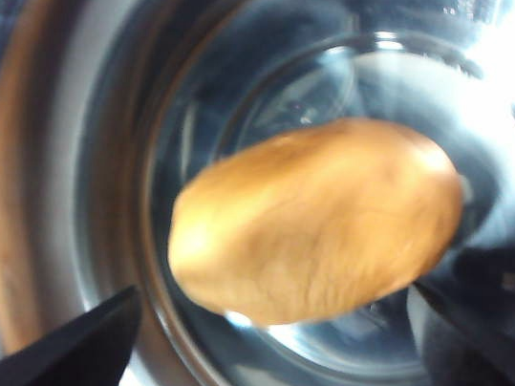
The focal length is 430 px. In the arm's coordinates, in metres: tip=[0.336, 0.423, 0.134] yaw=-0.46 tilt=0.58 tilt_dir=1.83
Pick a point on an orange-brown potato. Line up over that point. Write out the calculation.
Orange-brown potato: pixel (320, 221)
Spot straight below the gripper: (278, 298)
Offset right in the picture ≈ 0.014 m
Offset up in the picture ≈ 0.023 m
Picture right, in the arm's axes = (cos(yaw), sin(yaw)) = (cos(-0.46), sin(-0.46)) = (0.896, -0.444)
Picture up, in the arm's axes = (-sin(yaw), cos(yaw)) = (0.444, 0.896)
Move = offset right * picture right + offset up * picture up = 0.014 * (0.896, -0.444) + 0.023 * (0.444, 0.896) = (0.023, 0.014) m
Target = tip + move = (0.336, 0.423) + (0.023, 0.014) = (0.359, 0.437) m
Distance to move = sqrt(0.023^2 + 0.014^2) = 0.027 m
Lined up already (within 0.02 m)? 0.027 >= 0.02, so no
